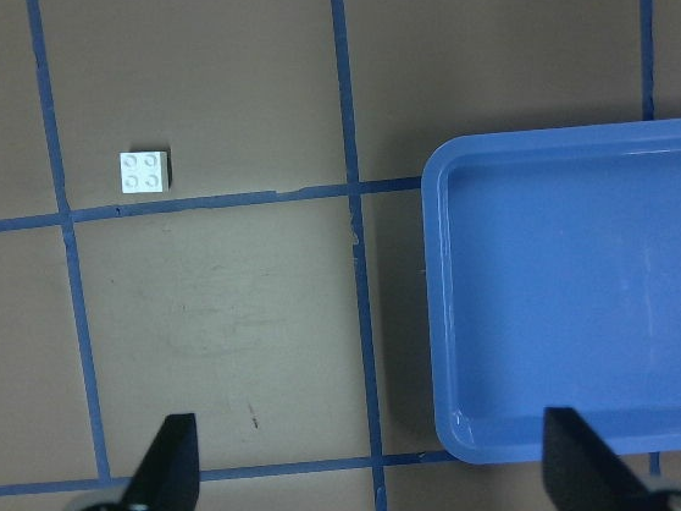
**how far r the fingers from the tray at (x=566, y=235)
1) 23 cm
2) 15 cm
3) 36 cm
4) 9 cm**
3

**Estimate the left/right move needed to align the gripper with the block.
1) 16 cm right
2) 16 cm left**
2

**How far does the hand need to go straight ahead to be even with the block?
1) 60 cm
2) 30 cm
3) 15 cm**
2

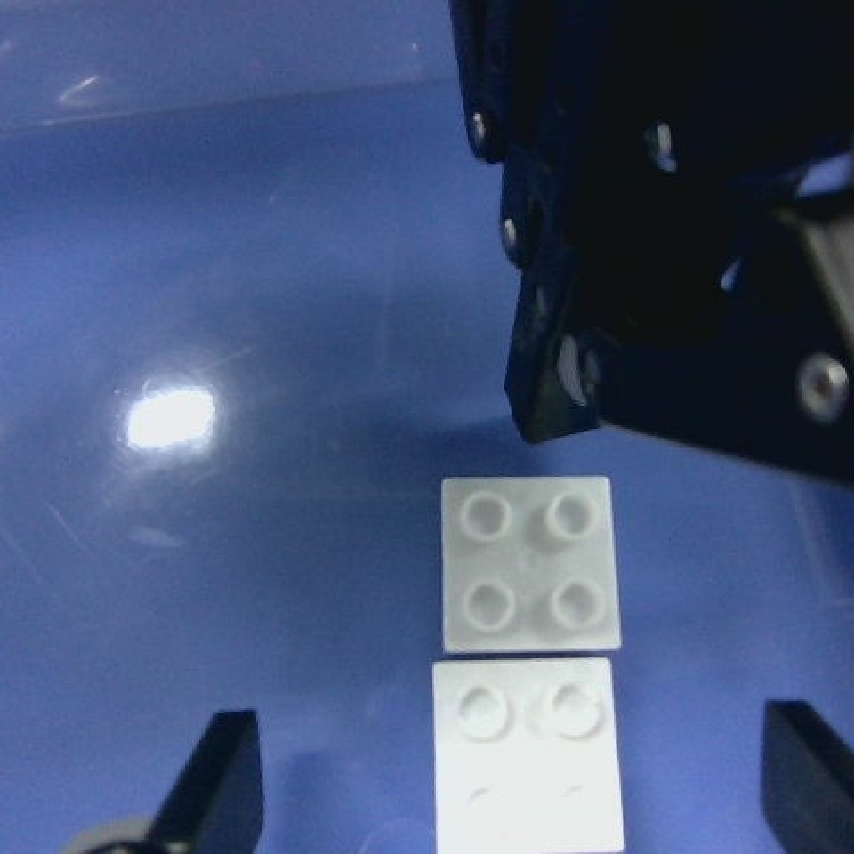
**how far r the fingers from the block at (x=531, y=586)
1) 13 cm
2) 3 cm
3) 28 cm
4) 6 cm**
2

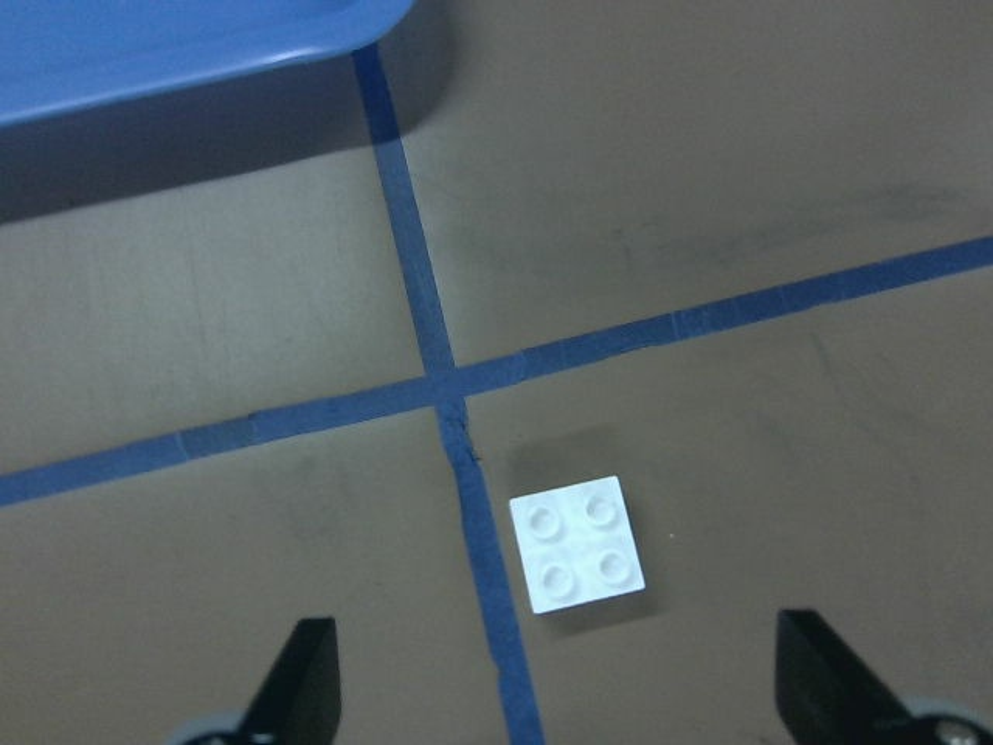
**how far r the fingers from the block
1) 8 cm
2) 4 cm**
2

